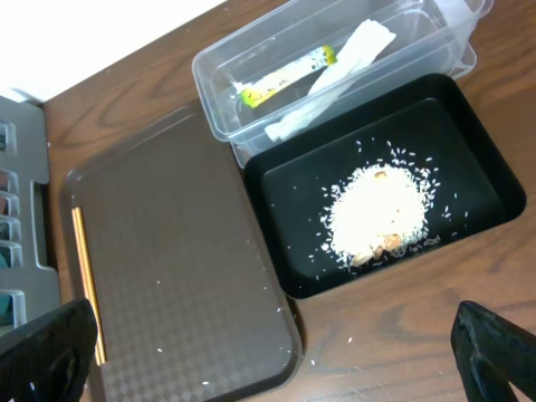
Prompt: how far to the brown tray at (203, 344) from gripper tips in each direction
Response: Shift 8.5 cm left, 28.8 cm down and 26.9 cm forward.

Prompt: What is the Euclidean distance from the gripper fingertips to the black tray at (420, 117)?
Response: The gap is 41.9 cm.

